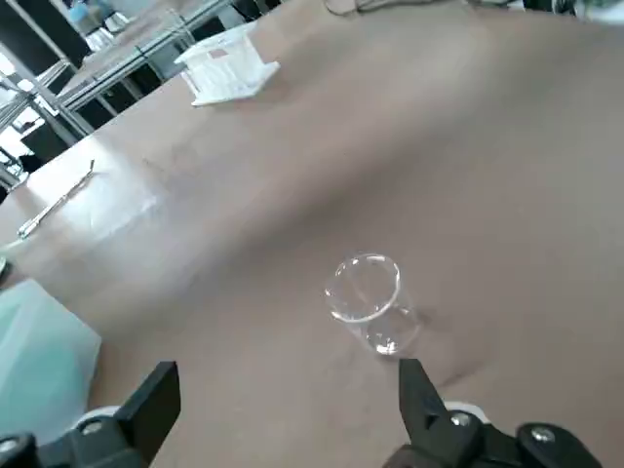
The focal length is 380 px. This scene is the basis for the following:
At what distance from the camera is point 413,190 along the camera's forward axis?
35.4 centimetres

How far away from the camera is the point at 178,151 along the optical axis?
71.5 cm

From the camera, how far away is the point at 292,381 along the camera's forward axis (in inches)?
10.94

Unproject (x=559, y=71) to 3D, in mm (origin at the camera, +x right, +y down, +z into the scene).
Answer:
(245, -163, 373)

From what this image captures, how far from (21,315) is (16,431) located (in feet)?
0.32

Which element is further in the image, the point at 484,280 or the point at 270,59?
the point at 270,59

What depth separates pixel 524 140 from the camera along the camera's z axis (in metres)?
0.33

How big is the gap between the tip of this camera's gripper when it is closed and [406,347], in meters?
0.12

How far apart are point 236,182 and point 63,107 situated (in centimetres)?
164.2

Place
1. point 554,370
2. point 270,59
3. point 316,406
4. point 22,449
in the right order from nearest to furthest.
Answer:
point 22,449, point 554,370, point 316,406, point 270,59

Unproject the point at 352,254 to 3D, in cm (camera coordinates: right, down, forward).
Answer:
(3.5, 1.7, 33.5)

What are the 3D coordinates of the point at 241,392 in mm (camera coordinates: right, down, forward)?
(-56, 122, 292)

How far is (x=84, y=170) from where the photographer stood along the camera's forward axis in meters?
0.94

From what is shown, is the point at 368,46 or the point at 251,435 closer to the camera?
the point at 251,435

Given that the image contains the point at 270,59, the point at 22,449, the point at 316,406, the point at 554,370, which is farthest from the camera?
the point at 270,59

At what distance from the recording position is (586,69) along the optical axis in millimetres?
358

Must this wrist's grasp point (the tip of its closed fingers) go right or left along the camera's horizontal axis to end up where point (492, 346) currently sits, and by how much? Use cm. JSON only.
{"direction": "right", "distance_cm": 11.9}

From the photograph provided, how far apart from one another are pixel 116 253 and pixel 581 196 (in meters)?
0.56

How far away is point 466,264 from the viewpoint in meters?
0.28

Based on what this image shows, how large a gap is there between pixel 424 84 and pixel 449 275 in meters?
0.30

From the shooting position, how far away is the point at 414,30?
599 millimetres

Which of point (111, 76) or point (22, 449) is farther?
point (111, 76)

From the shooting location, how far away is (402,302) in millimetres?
281

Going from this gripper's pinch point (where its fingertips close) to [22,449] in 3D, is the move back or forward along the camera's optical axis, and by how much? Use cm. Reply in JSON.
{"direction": "back", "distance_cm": 6.4}

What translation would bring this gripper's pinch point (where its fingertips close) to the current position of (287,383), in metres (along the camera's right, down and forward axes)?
(-0.011, 0.055, 0.123)

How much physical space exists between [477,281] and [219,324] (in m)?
0.23

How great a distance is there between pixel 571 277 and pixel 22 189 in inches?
52.91
